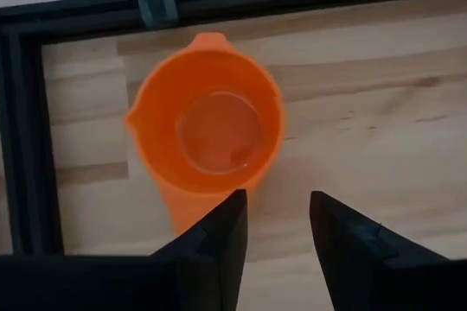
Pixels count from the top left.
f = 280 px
Q1. Looking from the camera, should the label 'the orange cup located at [206, 116] is on the right of the black frame rail located at [21, 27]' be rejected?
A1. no

Q2. To guard the orange cup located at [206, 116] against a sideways collision with the black frame rail located at [21, 27], on which side of the orange cup located at [206, 116] should a bumper go, left or right?
A2. left

